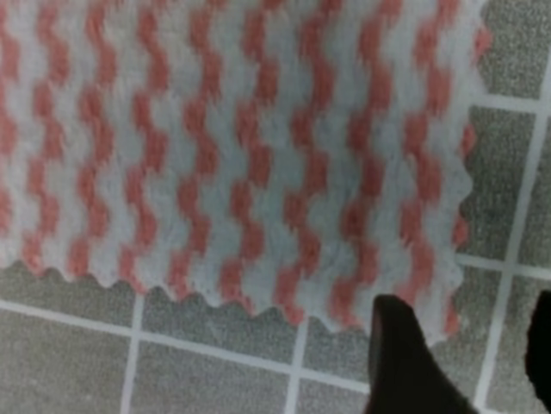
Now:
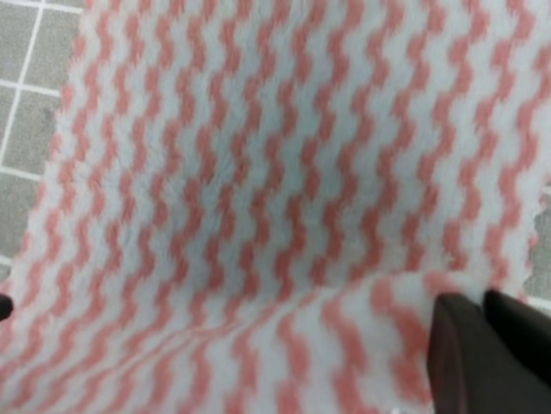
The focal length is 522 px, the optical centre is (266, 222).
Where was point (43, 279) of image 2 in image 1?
out of view
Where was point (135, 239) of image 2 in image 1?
out of view
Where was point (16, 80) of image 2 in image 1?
out of view
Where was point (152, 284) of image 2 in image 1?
out of view
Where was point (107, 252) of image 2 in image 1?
out of view
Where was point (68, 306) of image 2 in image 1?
out of view
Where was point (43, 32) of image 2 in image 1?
out of view
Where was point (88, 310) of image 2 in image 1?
out of view
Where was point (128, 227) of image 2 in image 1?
out of view
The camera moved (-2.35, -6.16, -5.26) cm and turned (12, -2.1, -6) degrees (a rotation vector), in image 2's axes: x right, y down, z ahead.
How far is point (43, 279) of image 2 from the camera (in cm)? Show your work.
Same point in image 1: out of view, so can't triangulate
Depth by eye ≈ 18.8 cm
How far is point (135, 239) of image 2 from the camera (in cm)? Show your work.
Same point in image 1: out of view, so can't triangulate
Depth by eye ≈ 18.2 cm
